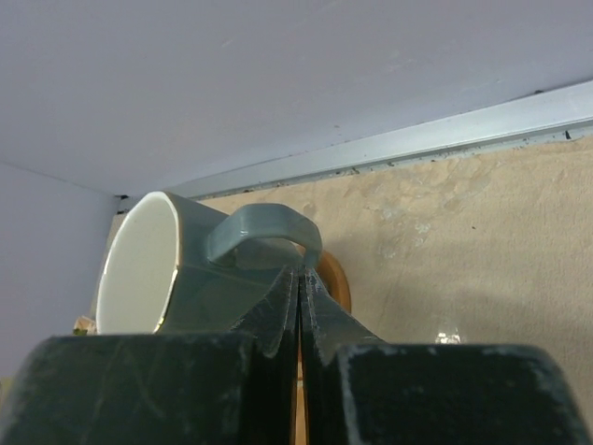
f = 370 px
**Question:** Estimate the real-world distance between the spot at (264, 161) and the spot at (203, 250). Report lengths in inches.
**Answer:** 8.6 in.

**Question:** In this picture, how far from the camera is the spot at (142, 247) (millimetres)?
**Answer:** 190 mm.

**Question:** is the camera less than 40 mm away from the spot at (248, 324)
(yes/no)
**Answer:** No.

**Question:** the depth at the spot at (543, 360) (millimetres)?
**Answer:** 32 mm.

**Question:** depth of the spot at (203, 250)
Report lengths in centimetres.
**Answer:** 15.4 cm.

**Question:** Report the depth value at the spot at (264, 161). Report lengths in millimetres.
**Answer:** 361 mm.

